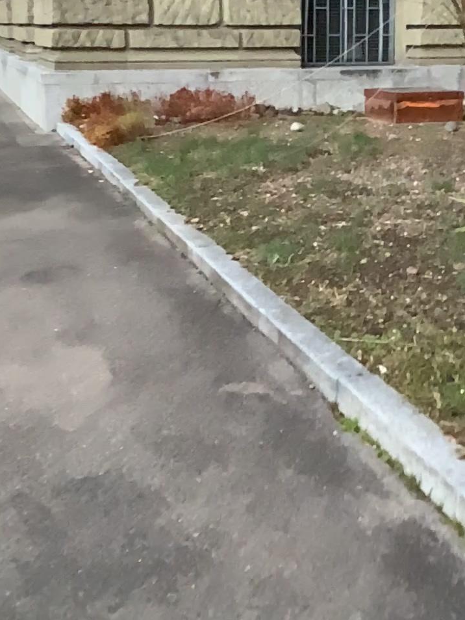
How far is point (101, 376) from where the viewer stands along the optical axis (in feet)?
13.9

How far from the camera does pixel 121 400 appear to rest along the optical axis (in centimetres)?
399

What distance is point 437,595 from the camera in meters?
2.68

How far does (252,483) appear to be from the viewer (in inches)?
130

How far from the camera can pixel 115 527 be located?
3059 millimetres

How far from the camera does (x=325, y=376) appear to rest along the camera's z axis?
155 inches

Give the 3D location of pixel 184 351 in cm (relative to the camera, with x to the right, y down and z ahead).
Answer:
(-20, 18, 449)

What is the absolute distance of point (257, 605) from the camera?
2.66m

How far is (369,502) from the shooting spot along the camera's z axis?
10.4 feet

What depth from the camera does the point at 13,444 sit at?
364 cm
